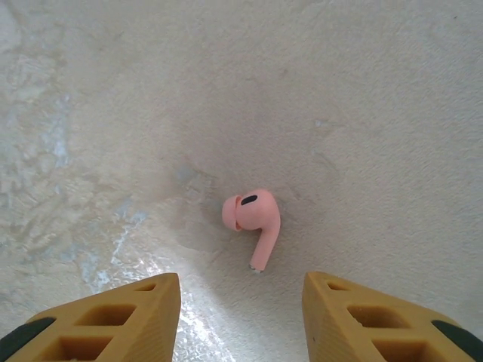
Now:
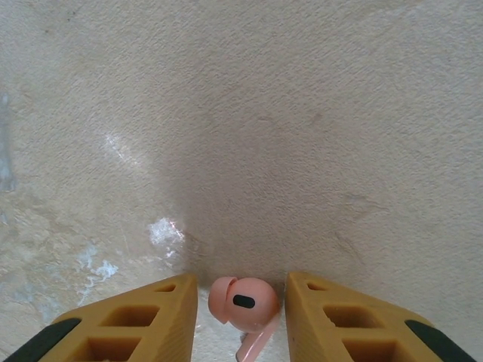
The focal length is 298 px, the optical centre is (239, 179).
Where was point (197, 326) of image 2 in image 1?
[215, 252]
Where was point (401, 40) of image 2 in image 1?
[328, 18]
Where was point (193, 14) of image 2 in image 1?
[197, 24]
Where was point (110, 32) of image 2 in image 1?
[143, 43]
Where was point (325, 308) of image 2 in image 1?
on the gripper
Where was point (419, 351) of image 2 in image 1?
on the gripper
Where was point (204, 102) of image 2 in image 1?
[208, 76]
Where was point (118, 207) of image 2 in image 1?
[148, 161]
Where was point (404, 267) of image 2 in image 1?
[366, 167]
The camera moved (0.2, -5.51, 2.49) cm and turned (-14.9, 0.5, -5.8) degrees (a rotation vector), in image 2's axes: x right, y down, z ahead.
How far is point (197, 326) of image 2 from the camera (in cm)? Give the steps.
Same point in image 1: (215, 252)
Lens distortion: small
Corrected for the turn = (215, 252) rotated by (14.9, -0.5, 5.8) degrees = (210, 170)
Shift in y = 170 - 326 = -156 px
Pixels from centre = 170 - 179 = -9 px
Depth = (focal length × move down - pixels from centre × move ahead) / shift = (298 × (-5.51) - (-9) × 2.49) / (-156) = (-1641.98 - (-22.41)) / (-156) = -1619.57 / (-156) = 10.4 cm
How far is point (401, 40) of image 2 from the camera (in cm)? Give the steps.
Same point in image 1: (328, 18)
Lens distortion: small
Corrected for the turn = (328, 18) rotated by (14.9, -0.5, 5.8) degrees = (366, -88)
Shift in y = -88 - 40 = -128 px
Pixels from centre = -88 - 179 = -267 px
Depth = (focal length × move down - pixels from centre × move ahead) / shift = (298 × (-5.51) - (-267) × 2.49) / (-128) = (-1641.98 - (-664.83)) / (-128) = -977.15 / (-128) = 7.6 cm
